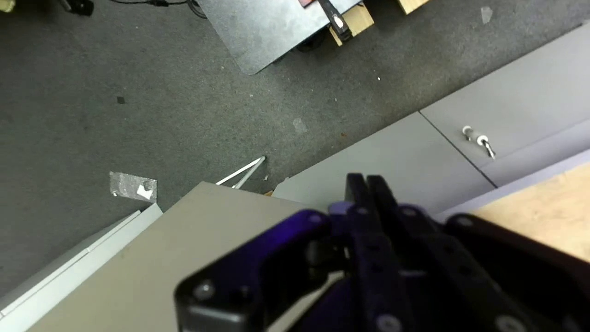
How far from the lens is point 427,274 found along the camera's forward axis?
0.099 meters

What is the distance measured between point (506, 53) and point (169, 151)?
159.3cm

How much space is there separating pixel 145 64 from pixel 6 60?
30.59 inches

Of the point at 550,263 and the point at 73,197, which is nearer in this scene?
the point at 550,263

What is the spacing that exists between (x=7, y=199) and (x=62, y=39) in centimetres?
109.2

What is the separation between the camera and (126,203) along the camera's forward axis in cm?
190.8

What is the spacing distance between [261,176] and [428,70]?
2.992ft

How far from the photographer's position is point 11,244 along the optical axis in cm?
216.1

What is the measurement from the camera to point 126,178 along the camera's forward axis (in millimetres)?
1859

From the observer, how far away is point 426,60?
1.406 m

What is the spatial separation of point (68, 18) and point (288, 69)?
108.5 centimetres

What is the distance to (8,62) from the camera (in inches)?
68.56

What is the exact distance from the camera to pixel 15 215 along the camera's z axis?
6.810 feet

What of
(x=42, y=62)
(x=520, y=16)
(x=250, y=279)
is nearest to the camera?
(x=250, y=279)

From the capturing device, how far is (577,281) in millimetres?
90

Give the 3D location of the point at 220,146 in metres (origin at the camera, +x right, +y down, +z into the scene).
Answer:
(-0.386, -0.104, 1.697)

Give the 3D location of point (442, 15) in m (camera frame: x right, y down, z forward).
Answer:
(0.577, -0.604, 1.343)

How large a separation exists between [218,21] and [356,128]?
963 mm

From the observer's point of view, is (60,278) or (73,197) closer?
(60,278)

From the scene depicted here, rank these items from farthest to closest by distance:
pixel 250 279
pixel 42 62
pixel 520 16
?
pixel 42 62, pixel 520 16, pixel 250 279

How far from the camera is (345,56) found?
1456 millimetres

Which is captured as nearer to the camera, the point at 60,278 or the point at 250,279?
the point at 250,279

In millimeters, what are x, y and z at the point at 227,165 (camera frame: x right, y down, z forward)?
(-357, -11, 1724)
